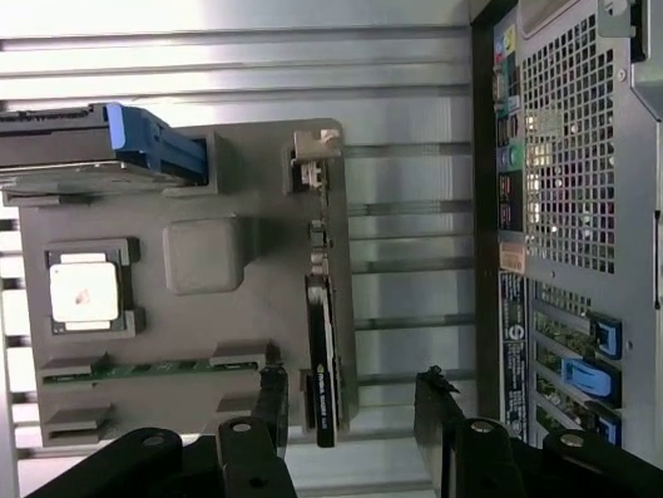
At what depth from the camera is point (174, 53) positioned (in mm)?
325

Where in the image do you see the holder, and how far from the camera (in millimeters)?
(245,304), 334 millimeters

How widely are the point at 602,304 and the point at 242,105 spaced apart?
0.800 feet

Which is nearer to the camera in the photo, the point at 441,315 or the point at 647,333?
the point at 647,333

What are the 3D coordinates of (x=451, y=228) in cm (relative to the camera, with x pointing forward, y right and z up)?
(34.0, 8.3, 1.4)

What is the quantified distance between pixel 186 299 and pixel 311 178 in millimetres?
137

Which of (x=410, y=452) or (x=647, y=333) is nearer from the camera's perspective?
(x=647, y=333)

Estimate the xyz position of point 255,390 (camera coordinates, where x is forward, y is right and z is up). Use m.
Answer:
(0.337, -0.052, -0.096)

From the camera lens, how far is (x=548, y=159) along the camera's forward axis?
252mm

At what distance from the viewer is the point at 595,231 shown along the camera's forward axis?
0.701 feet

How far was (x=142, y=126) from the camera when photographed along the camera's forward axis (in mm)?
180

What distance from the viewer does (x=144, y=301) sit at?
0.330 meters

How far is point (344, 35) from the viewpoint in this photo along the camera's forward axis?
327mm

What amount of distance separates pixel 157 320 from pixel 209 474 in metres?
0.255

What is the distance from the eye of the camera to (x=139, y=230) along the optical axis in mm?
326

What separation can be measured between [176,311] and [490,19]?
0.277m

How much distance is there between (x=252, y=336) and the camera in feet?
1.101

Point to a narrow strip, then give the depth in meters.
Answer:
[320,316], 0.260 meters

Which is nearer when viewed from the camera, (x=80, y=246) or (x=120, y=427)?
(x=80, y=246)
